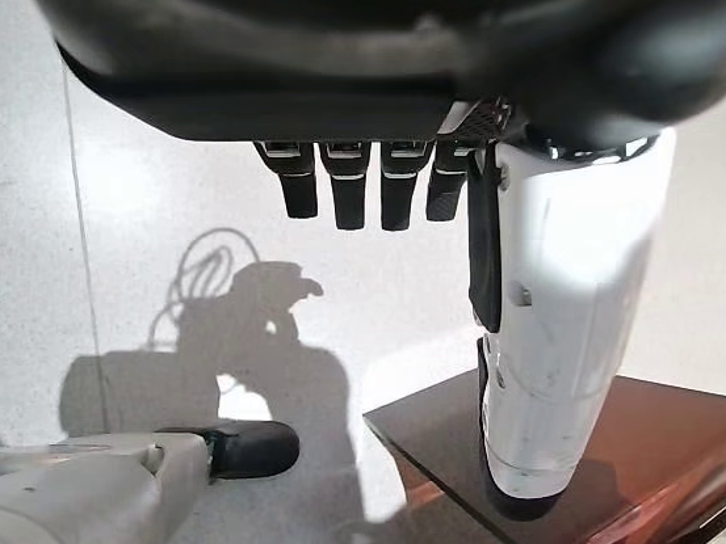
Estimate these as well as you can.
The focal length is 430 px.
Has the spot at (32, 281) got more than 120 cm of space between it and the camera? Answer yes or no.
no
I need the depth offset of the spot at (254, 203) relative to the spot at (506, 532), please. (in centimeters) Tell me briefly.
My estimate is 31.3 cm.
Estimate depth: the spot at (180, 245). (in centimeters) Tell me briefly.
Close to 56.8 cm.
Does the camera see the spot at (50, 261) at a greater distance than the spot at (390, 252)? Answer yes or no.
no
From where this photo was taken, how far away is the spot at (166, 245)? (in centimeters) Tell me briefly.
Depth: 56.3 cm.
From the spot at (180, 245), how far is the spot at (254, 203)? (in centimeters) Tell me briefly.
Somewhere around 11.2 cm.
